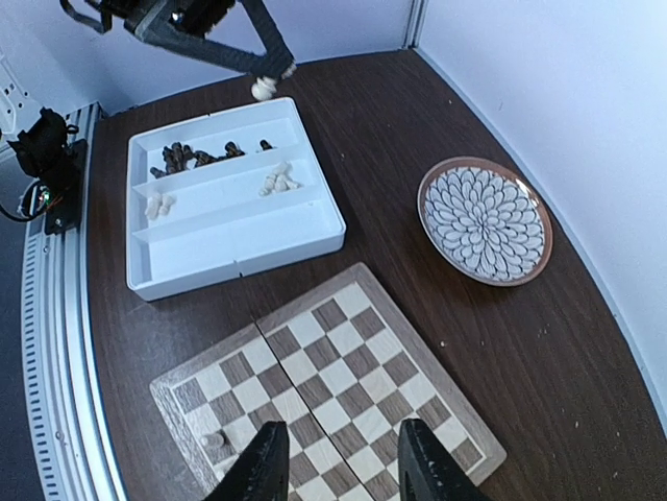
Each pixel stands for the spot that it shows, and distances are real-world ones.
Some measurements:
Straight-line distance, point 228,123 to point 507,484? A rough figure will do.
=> roughly 64 cm
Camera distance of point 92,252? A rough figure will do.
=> roughly 42 cm
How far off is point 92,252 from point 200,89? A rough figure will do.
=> roughly 37 cm
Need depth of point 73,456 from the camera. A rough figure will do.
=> roughly 29 cm
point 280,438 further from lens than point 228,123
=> no
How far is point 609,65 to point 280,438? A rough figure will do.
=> roughly 55 cm
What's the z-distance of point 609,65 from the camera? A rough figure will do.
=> roughly 34 cm
